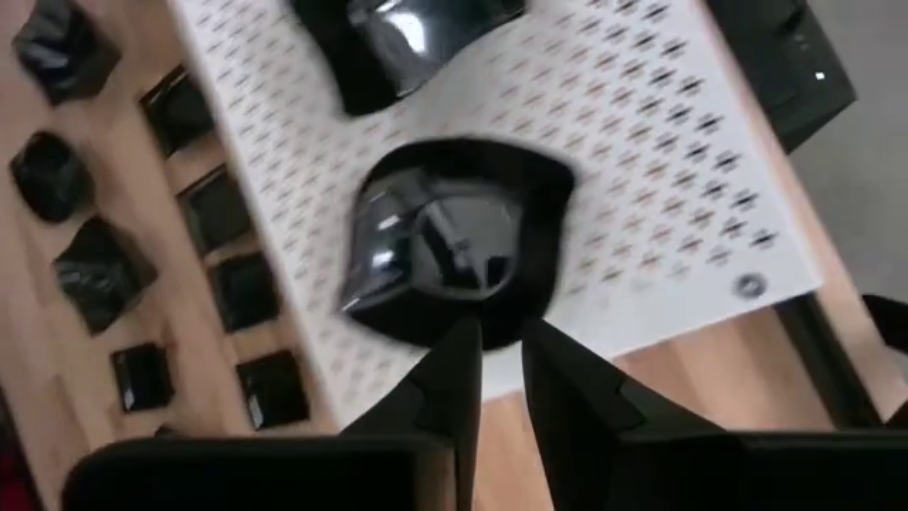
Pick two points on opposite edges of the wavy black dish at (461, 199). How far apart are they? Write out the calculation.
Physical size ≈ 8.3 cm
Endpoints: (354, 224), (556, 262)
Size in pixels = sqrt((556 - 354)^2 + (262 - 224)^2) = 206 px
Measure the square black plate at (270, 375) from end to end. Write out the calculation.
Physical size ≈ 5.8 cm
Endpoints: (264, 357), (282, 423)
Size in pixels = sqrt((282 - 264)^2 + (423 - 357)^2) = 68 px
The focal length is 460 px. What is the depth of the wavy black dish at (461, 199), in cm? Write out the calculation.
Distance = focal length * physical size / size in pixels = 460 * 8.3 / 206 = 18.5 cm
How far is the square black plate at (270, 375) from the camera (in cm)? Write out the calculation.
Distance = focal length * physical size / size in pixels = 460 * 5.8 / 68 = 39.2 cm
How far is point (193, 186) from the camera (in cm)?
41.7
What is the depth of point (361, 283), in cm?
18.9
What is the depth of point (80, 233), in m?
0.418
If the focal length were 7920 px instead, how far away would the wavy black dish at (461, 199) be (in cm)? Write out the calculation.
Distance = focal length * physical size / size in pixels = 7920 * 8.3 / 206 = 319.1 cm
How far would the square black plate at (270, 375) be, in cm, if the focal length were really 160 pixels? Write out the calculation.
Distance = focal length * physical size / size in pixels = 160 * 5.8 / 68 = 13.6 cm
